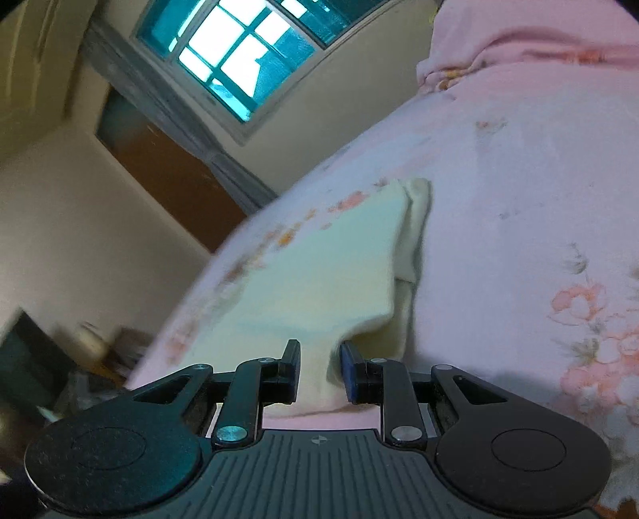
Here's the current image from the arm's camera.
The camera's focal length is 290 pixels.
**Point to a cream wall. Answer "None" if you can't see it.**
(116, 199)

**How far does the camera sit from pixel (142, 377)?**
31.7 inches

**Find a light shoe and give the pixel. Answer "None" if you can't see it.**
None

